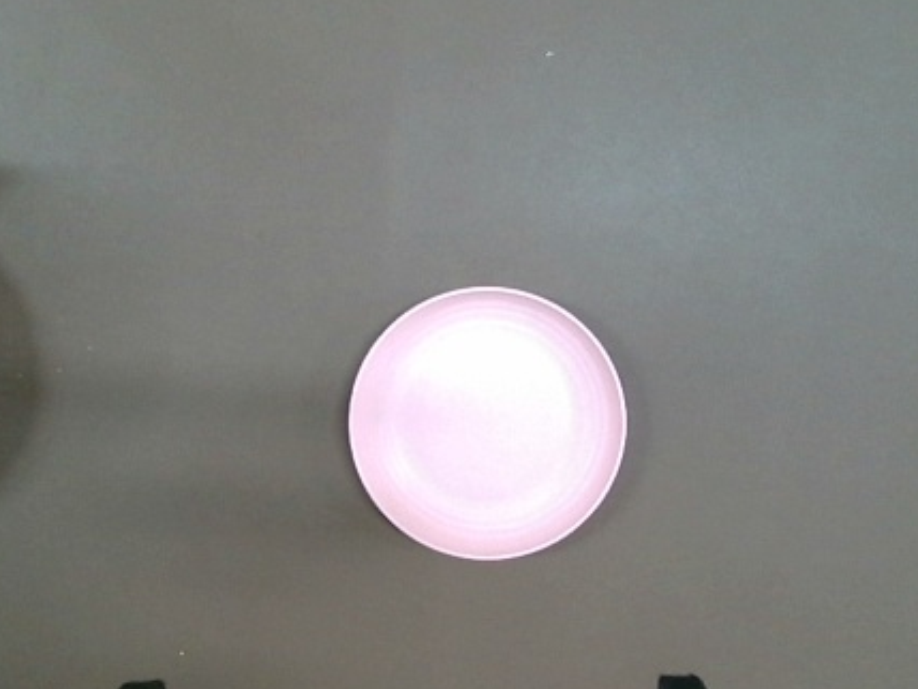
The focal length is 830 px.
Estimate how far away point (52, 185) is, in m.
0.60
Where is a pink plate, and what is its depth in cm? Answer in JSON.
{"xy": [486, 422], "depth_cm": 60.4}
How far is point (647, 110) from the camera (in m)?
0.57
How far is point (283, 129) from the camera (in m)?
0.58
